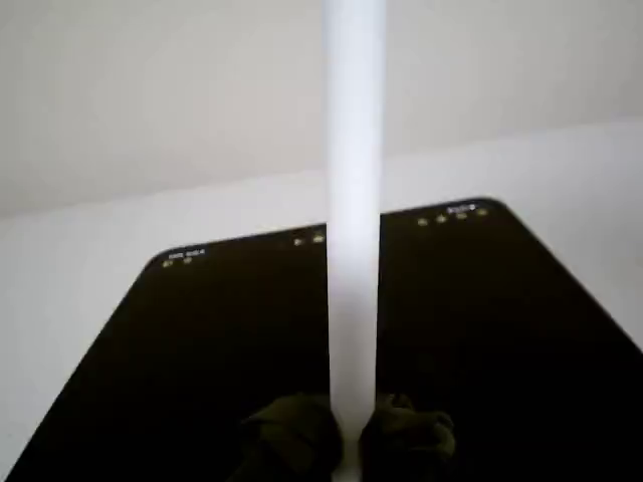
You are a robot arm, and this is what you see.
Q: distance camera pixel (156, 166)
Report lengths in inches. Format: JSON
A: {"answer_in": 13.2}
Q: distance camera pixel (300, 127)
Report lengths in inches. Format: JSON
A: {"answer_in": 12.0}
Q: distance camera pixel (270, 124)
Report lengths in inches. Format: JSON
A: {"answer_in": 12.1}
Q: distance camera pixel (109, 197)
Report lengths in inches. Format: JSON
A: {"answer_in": 14.1}
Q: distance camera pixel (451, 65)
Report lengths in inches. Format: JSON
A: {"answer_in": 11.2}
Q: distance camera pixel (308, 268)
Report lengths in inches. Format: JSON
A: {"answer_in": 7.1}
